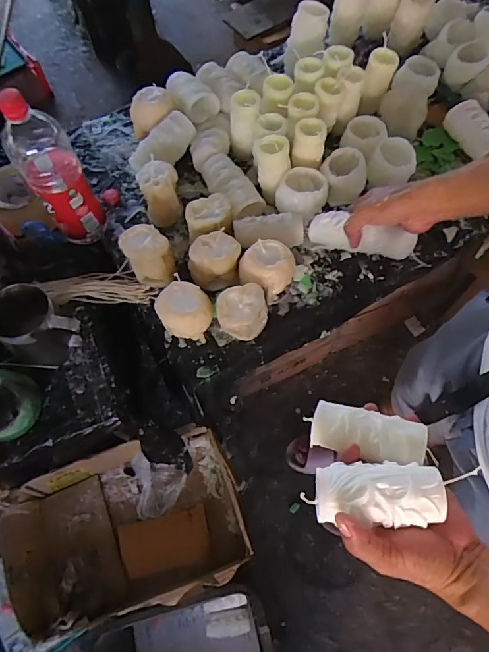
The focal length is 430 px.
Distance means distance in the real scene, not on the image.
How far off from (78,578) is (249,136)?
1.018 m

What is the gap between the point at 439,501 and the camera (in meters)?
0.373

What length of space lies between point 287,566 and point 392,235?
3.241 ft

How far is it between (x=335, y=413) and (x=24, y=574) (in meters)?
0.937

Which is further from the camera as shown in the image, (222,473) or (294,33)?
(222,473)

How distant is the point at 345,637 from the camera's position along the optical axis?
1117 millimetres

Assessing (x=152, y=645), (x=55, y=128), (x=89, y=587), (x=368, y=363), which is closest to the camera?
(x=55, y=128)

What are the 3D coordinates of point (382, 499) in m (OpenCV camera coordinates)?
(0.119, 0.150, 0.376)

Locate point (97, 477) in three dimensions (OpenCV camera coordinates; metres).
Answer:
(-0.383, 0.397, 1.124)

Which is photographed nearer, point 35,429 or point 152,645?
point 35,429

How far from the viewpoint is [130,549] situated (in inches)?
40.91

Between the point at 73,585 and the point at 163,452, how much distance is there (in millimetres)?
458

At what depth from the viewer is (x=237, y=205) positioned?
0.688 meters

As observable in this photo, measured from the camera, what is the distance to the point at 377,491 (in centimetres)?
37.8

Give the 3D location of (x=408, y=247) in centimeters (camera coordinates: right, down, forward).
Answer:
(23.9, -11.5, 62.9)

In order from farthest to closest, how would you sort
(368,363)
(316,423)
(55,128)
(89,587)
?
(368,363) → (89,587) → (55,128) → (316,423)

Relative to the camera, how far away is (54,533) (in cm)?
105.4

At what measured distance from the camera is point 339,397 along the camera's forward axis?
1381 mm

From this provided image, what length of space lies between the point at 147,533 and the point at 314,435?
0.778 m

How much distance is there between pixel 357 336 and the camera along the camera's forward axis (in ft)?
4.684

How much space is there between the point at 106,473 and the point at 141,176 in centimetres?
78.4

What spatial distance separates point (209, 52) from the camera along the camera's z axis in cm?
226.9

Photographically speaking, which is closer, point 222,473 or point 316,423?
point 316,423
